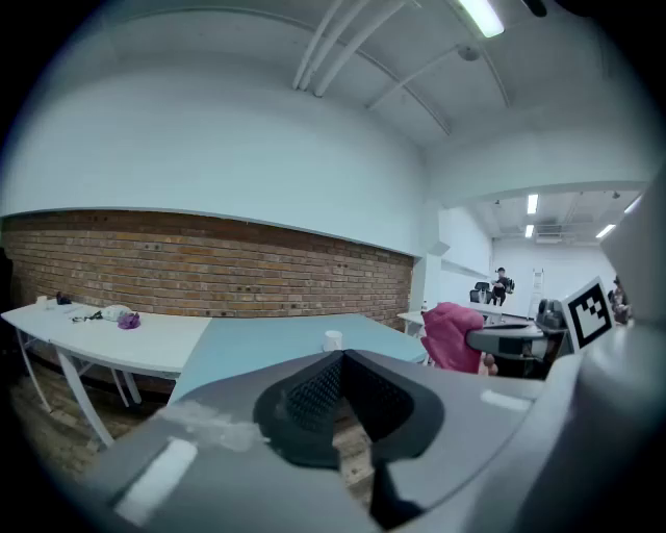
the spot at [337, 333] distance from lens = 60.5 centimeters
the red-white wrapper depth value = No red-white wrapper in this image
distance the spot at [338, 155] to the spot at [435, 229] = 106.4 centimeters
